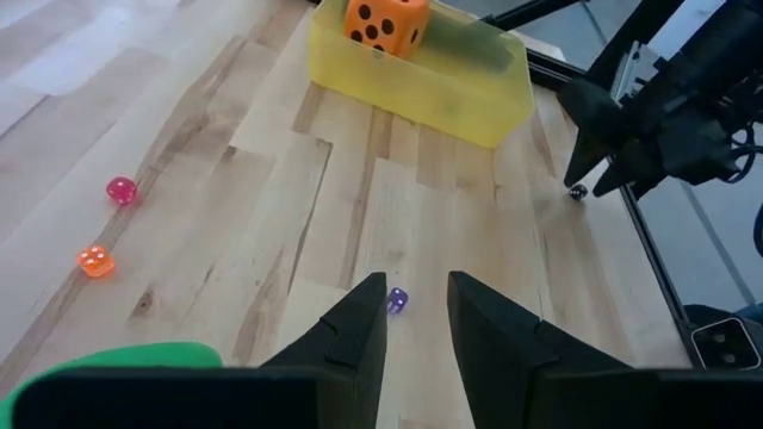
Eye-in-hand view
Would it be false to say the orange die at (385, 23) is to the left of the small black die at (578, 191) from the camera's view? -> no
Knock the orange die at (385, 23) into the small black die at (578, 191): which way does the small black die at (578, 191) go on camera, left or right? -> right
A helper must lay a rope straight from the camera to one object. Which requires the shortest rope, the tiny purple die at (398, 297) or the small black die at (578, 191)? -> the tiny purple die
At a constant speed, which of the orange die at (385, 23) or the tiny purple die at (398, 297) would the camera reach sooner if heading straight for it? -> the tiny purple die
